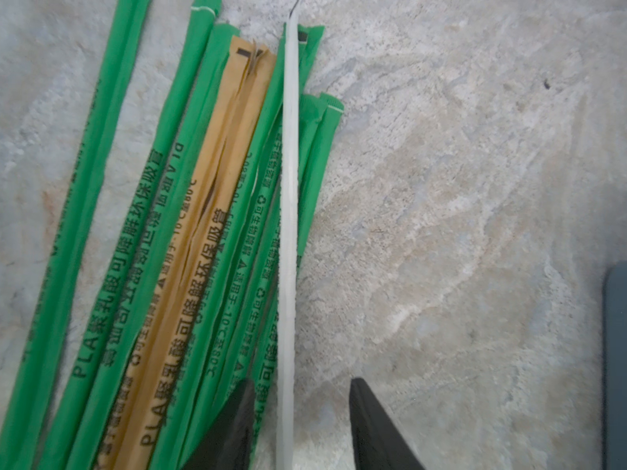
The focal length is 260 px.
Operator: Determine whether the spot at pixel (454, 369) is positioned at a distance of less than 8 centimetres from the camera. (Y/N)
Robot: N.
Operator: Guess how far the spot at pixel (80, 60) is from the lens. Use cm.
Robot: 12.0 centimetres.
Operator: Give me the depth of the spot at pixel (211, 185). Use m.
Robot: 0.116 metres.
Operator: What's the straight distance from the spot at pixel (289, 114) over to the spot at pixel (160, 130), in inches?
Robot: 2.3 inches.
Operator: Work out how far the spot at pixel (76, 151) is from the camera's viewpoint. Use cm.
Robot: 11.3 centimetres.
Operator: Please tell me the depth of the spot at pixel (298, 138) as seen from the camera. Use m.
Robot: 0.127 metres.
